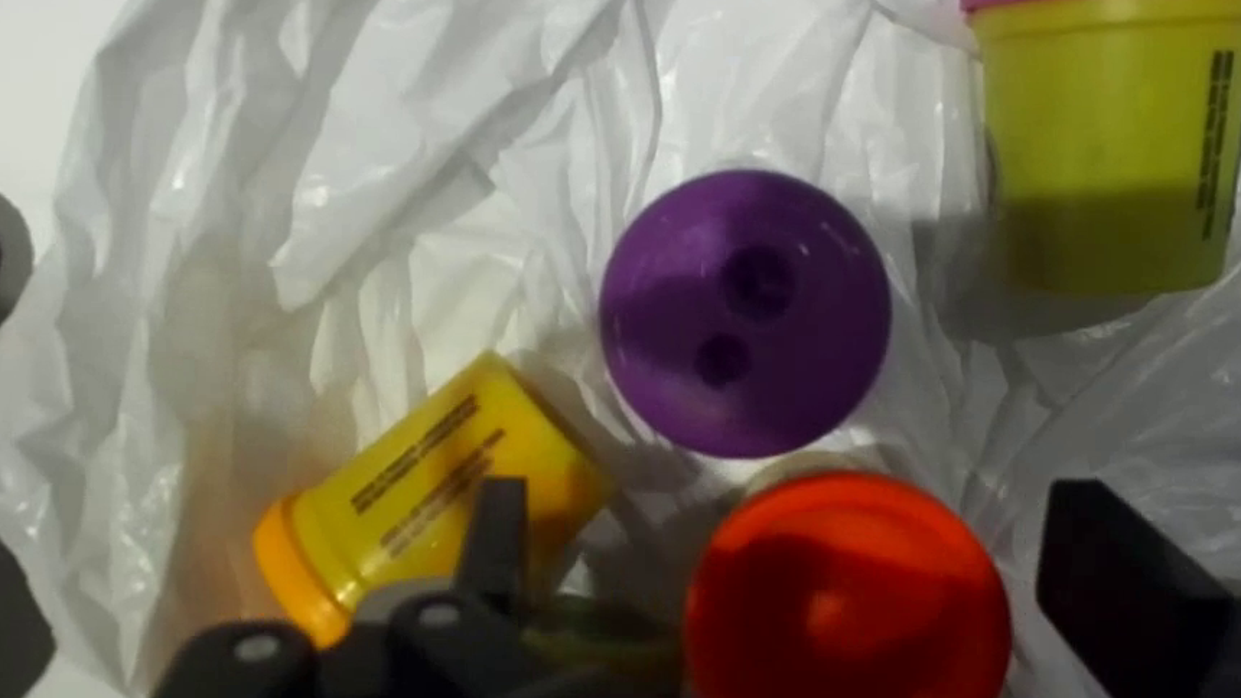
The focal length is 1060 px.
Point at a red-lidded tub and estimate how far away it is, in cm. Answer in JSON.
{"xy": [847, 617], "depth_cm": 15.8}
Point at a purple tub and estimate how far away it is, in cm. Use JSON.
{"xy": [748, 312], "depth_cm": 15.8}
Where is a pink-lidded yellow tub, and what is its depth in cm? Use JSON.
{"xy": [1121, 139], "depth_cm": 16.8}
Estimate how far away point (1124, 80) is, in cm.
16.5
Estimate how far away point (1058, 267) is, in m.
0.180
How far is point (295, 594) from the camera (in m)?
0.186
